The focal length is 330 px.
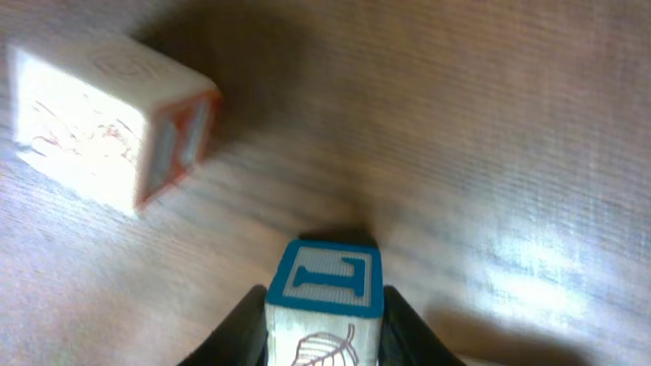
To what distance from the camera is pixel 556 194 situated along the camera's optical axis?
0.087 meters

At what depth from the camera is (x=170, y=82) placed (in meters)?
0.077

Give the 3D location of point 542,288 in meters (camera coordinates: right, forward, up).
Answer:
(0.067, 0.099, -0.032)

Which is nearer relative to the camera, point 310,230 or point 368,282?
point 368,282

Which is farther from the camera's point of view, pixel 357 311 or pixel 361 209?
pixel 361 209

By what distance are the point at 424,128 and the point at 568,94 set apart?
3.3cm

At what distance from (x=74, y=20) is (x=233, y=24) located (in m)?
0.049

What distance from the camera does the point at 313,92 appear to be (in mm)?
89

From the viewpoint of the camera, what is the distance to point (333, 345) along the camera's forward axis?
7.8cm

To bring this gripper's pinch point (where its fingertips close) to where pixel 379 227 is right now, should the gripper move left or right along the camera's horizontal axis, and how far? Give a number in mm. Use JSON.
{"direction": "right", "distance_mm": 18}

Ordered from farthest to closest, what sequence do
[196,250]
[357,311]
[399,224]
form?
[196,250] → [399,224] → [357,311]

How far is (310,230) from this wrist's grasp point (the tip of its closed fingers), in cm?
2.3

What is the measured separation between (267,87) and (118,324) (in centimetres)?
13.3

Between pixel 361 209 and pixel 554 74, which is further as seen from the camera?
pixel 361 209

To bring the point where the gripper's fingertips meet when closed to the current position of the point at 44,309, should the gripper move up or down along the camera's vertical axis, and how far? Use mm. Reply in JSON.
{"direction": "down", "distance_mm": 26}

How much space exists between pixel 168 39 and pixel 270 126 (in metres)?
0.037

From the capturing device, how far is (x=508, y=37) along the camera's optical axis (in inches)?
2.95

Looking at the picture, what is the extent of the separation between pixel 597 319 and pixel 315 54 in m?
0.115

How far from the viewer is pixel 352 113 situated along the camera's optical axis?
3.51 inches

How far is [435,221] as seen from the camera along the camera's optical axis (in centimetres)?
9.7

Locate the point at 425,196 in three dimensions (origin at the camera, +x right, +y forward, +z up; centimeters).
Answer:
(2.9, 9.4, -0.4)

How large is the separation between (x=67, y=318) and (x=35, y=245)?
4.2 cm

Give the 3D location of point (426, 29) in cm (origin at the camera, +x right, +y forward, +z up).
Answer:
(2.5, 7.8, 3.6)

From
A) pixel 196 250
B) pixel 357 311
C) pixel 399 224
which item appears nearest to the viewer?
pixel 357 311

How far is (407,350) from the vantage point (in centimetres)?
6.3

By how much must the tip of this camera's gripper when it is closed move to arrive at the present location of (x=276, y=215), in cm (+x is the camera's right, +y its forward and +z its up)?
(-1.5, 1.2, 2.4)

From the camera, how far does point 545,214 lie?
0.090 meters
